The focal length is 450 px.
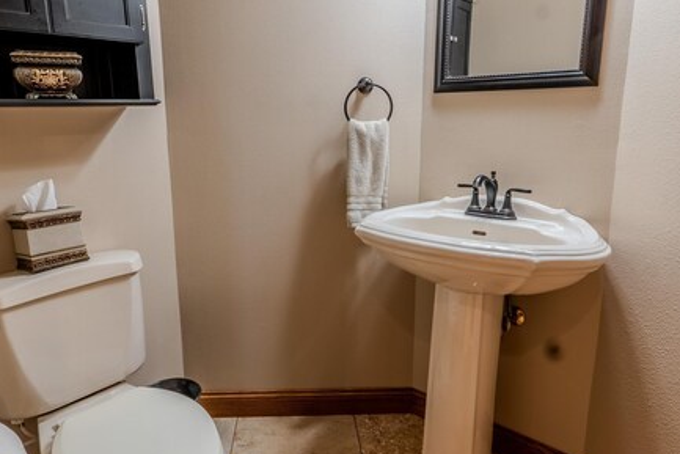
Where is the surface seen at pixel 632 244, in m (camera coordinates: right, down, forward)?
(0.76, 0.04, 1.24)

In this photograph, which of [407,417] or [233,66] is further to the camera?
[407,417]

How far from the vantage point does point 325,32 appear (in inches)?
60.2

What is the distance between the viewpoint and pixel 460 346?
136 cm

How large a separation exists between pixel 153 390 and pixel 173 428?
21 cm

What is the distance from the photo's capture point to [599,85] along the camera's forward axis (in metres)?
1.28

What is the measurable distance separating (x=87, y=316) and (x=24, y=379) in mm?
202

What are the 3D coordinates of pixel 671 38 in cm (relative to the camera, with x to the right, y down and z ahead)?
(76, -44, 108)

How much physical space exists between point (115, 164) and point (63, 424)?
0.76 m

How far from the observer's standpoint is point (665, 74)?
3.62 ft

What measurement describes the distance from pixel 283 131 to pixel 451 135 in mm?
584

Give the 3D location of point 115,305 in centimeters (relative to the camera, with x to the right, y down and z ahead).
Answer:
(-66, 23, 130)

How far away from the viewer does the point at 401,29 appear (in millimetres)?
1559

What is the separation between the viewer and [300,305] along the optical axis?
68.7 inches

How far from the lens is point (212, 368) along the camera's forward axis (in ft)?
5.85

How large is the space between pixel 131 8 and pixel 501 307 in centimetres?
138

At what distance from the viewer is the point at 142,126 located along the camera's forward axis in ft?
4.86

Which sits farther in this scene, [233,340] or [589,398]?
[233,340]

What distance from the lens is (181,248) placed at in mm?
1669

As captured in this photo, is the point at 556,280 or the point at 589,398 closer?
the point at 556,280

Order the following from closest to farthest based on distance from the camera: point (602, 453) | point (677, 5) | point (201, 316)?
point (677, 5) → point (602, 453) → point (201, 316)

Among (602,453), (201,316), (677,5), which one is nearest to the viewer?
(677,5)

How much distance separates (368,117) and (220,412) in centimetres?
128
